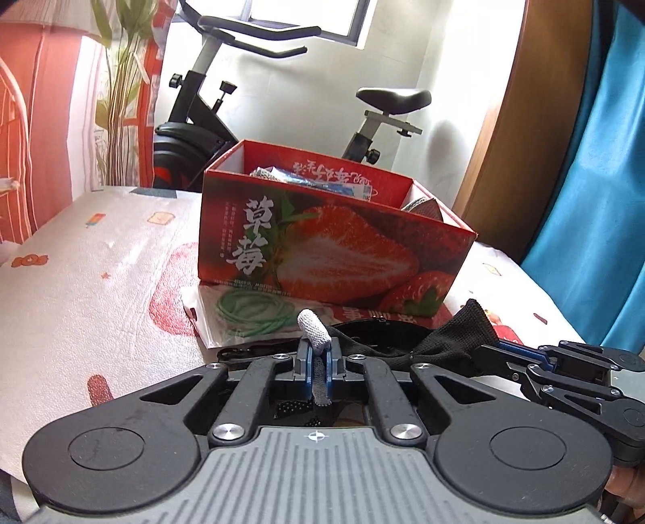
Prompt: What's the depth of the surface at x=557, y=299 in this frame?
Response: 20.3 in

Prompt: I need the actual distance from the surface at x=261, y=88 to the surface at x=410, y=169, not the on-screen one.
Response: 26.4 in

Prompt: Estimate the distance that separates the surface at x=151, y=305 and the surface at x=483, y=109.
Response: 34.8 in

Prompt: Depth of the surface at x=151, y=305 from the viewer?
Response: 11.0 in

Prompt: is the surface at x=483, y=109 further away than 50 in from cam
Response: No

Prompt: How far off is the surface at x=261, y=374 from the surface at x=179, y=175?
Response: 37.9 in

